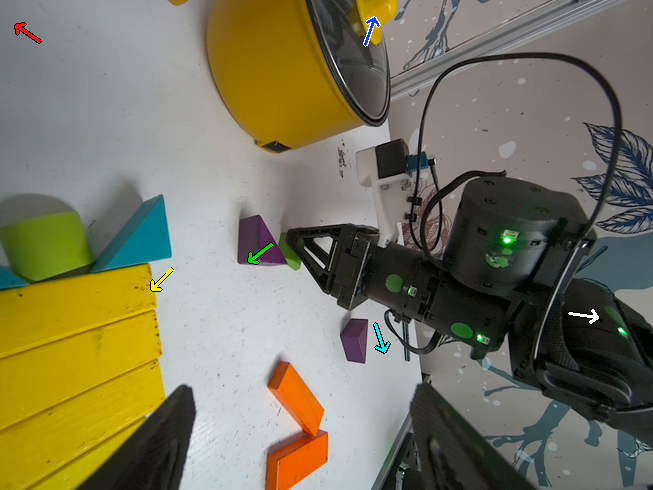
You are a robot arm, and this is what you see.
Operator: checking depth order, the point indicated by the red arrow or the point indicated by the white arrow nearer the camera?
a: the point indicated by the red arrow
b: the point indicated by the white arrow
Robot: a: the point indicated by the red arrow
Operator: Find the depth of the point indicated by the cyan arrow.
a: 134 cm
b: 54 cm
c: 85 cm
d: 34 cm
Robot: b: 54 cm
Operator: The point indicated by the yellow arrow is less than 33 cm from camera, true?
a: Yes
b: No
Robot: a: Yes
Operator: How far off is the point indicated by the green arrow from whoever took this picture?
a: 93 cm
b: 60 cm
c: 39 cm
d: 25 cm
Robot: d: 25 cm
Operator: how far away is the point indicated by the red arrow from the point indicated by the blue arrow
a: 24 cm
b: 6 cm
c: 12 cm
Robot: a: 24 cm
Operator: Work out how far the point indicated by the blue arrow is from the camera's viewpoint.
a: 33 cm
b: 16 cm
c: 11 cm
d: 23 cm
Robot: d: 23 cm
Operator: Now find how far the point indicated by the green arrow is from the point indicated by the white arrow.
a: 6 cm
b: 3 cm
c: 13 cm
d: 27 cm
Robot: d: 27 cm
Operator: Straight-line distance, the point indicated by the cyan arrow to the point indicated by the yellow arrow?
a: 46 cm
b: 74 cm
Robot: a: 46 cm
